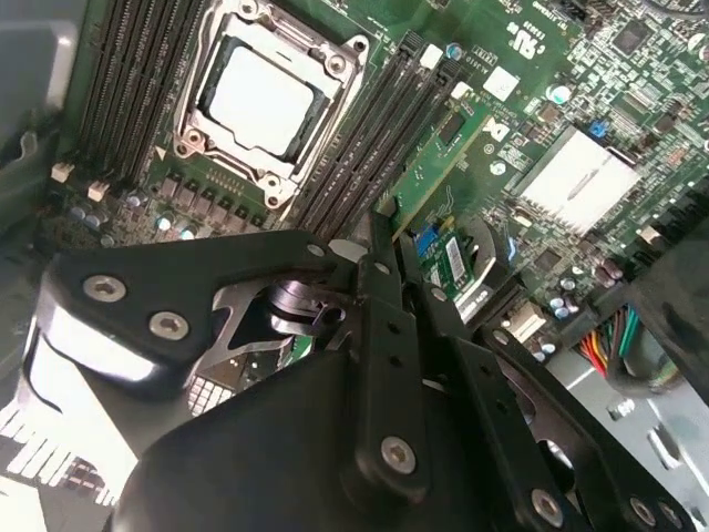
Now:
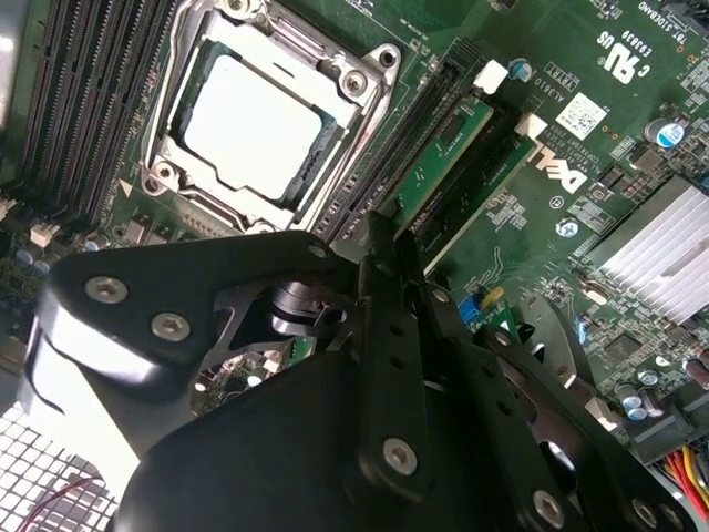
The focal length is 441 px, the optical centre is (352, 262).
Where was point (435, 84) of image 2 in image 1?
[395, 64]
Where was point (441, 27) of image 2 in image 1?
[397, 21]
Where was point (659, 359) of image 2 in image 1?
[575, 269]
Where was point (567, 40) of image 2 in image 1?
[486, 29]
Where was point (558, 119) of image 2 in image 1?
[485, 86]
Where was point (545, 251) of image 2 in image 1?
[484, 187]
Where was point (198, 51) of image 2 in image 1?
[220, 44]
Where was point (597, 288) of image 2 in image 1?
[524, 214]
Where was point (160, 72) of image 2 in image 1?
[188, 61]
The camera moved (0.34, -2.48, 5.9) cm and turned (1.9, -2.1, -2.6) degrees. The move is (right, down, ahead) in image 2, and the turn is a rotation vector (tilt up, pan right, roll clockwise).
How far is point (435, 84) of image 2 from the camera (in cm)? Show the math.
In image 1: (395, 64)
Lens distortion: small
Without the rotation = (395, 64) rotated by (-1.9, 2.1, 2.6) degrees = (419, 83)
Shift in x = 419 - 435 = -16 px
Pixels from centre = 419 - 352 = 67 px
Depth = (focal length * move right - pixels from centre * move ahead) / shift = (441 * 0.34 - 67 * 5.9) / (-16) = (149.94 - 395.3) / (-16) = -245.36 / (-16) = 15.3 cm
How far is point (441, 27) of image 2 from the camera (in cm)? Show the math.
In image 1: (397, 21)
Lens distortion: small
Without the rotation = (397, 21) rotated by (-1.9, 2.1, 2.6) degrees = (423, 41)
Shift in x = 423 - 441 = -18 px
Pixels from centre = 423 - 352 = 71 px
Depth = (focal length * move right - pixels from centre * move ahead) / shift = (441 * 0.34 - 71 * 5.9) / (-18) = (149.94 - 418.9) / (-18) = -268.96 / (-18) = 14.9 cm
